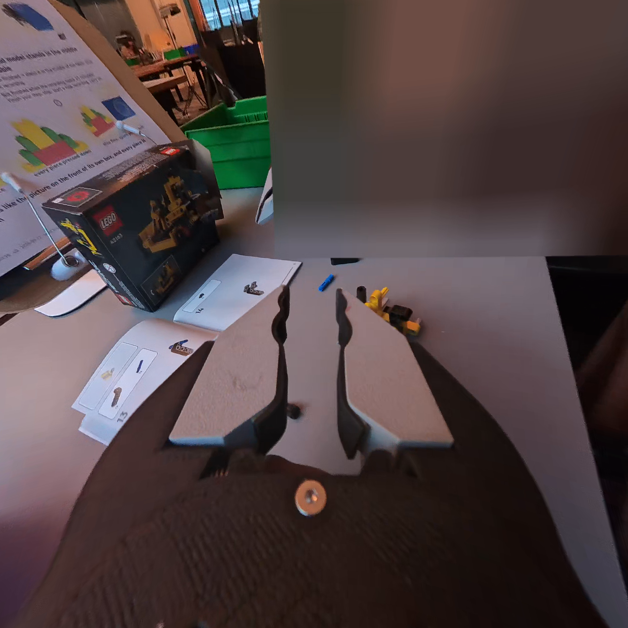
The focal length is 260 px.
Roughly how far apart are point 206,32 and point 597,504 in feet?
13.830

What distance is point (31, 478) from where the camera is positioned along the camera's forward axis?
19.5 centimetres

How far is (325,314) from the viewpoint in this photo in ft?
0.848

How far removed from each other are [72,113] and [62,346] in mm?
260

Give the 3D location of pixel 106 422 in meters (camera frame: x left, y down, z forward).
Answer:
(0.150, 0.078, 0.190)

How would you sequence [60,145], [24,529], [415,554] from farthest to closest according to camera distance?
[60,145], [24,529], [415,554]

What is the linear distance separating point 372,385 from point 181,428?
0.171 feet

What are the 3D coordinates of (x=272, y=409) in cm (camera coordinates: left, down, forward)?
(1.1, 2.6, 7.1)

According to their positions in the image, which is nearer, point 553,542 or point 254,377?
point 553,542

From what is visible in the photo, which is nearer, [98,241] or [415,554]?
[415,554]

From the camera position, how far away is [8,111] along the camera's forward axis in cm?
25.5

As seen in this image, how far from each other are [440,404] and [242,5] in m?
7.361

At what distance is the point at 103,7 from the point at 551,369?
766.1cm

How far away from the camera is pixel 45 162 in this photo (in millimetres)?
270

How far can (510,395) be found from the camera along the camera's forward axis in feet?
0.597

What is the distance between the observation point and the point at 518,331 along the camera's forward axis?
21.3 cm

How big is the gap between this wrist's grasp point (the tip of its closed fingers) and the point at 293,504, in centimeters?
11.5

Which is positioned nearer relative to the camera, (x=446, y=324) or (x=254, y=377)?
(x=254, y=377)

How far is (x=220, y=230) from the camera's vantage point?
407 millimetres

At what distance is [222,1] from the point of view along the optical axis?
473.4cm

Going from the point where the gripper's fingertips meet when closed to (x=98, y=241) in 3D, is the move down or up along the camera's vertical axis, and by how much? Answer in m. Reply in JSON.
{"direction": "up", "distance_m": 0.047}

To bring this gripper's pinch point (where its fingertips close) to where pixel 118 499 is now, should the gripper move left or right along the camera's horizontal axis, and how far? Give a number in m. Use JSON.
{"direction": "left", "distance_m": 0.039}

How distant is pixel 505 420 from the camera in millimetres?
172

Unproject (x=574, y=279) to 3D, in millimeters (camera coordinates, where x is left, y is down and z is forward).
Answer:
(-311, -41, 315)

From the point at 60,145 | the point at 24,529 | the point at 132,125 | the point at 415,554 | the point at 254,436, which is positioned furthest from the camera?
the point at 132,125

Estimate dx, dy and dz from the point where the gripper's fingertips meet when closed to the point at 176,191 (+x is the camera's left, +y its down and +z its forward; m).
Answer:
(0.152, -0.120, 0.138)

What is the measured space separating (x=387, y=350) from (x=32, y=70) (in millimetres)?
456
